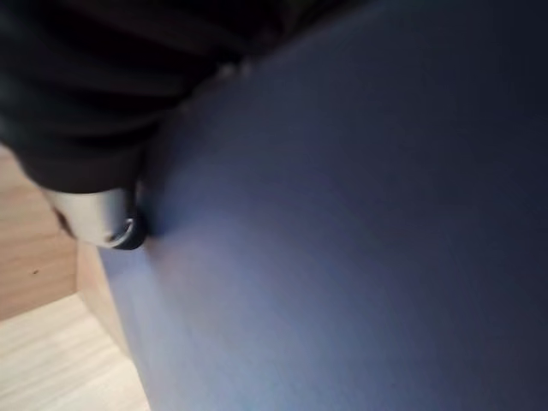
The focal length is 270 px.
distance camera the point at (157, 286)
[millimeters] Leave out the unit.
118

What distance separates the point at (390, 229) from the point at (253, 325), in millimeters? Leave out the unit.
54

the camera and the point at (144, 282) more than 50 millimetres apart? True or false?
True

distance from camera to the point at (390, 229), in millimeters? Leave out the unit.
55

